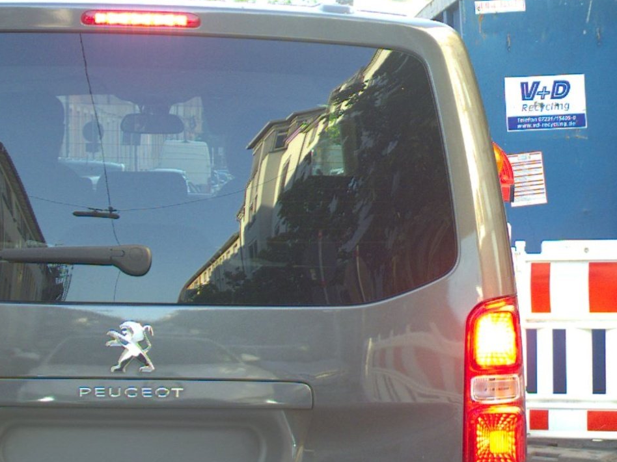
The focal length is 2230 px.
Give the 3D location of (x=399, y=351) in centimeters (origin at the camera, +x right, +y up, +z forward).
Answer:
(20, -26, 486)

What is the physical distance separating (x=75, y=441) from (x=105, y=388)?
5.0 inches

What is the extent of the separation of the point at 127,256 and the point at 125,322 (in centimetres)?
14

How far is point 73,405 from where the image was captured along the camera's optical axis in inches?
188

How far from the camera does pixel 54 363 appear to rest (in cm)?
479

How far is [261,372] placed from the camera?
191 inches

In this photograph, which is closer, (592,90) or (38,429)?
(38,429)

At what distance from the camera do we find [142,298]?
4839mm

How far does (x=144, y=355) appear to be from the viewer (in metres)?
4.63

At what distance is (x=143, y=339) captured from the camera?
4.81 metres

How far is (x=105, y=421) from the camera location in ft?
15.7

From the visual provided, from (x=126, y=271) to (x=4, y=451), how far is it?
482 millimetres

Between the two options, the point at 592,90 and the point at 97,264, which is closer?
the point at 97,264

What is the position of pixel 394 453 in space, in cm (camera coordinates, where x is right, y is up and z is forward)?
(19, -48, 488)

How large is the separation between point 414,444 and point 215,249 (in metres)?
0.61

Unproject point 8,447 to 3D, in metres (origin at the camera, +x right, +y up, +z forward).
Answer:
(-0.64, -0.46, 4.81)

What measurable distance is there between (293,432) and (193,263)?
16.8 inches

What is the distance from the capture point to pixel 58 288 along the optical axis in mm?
4853

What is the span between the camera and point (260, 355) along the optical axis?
4857 mm

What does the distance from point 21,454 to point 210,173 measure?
72cm

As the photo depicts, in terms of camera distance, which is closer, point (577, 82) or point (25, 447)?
point (25, 447)
